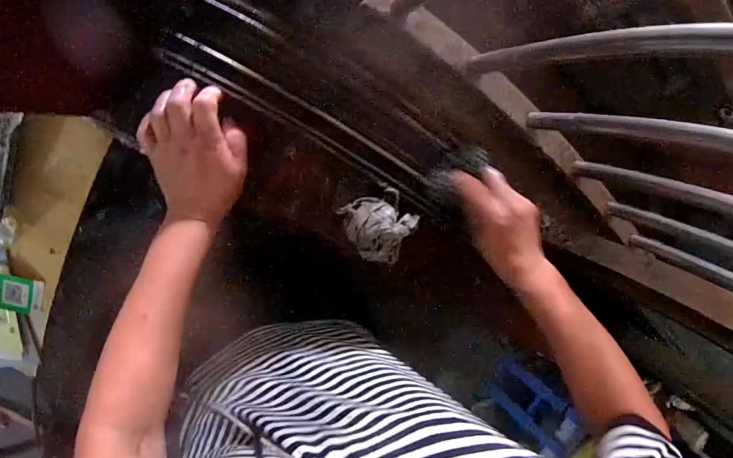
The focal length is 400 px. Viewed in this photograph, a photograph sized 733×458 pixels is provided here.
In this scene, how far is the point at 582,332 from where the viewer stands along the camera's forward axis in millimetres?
350

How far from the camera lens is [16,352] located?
0.567m

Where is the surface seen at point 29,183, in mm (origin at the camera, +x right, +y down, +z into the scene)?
(-641, -110, 568)

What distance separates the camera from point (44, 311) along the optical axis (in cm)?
59.3

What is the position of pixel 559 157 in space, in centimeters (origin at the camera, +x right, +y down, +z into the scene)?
(25.9, -10.1, 49.3)

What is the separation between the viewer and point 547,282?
1.255 feet

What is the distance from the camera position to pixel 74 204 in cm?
58.6

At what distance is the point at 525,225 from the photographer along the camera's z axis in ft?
1.304

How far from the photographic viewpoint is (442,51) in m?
0.413

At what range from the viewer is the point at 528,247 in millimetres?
394

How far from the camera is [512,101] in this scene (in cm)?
45.5
